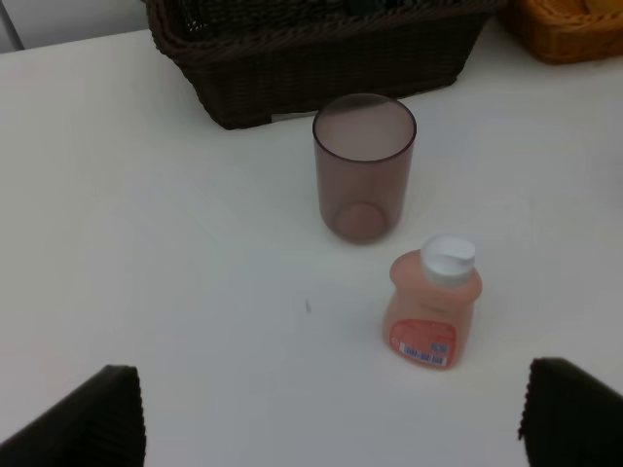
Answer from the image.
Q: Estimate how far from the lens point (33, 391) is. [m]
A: Roughly 0.392 metres.
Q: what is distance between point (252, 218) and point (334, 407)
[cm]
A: Roughly 17.3 centimetres.
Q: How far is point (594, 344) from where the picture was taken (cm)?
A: Roughly 40.3 centimetres.
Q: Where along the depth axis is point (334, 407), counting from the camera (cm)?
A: Roughly 38.0 centimetres.
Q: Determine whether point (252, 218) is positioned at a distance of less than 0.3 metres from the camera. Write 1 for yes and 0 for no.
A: 0
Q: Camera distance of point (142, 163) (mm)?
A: Roughly 524 millimetres.
